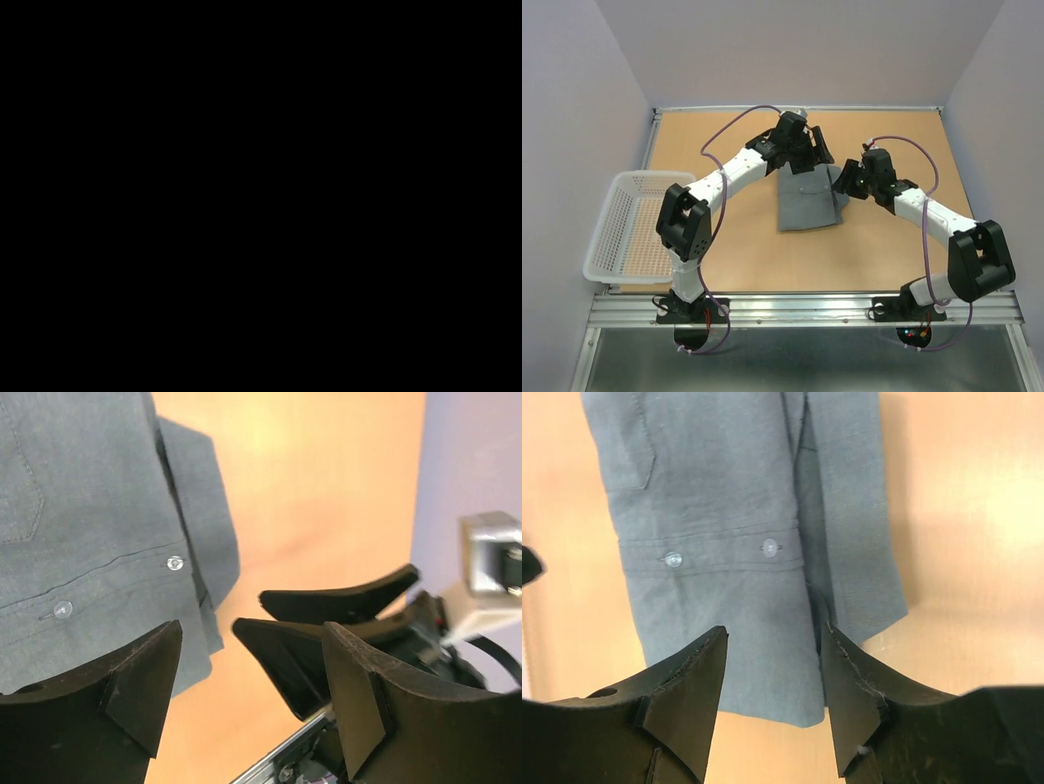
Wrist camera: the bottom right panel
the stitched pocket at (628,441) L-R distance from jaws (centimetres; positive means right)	-9.9
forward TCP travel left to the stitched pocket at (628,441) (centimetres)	13.3
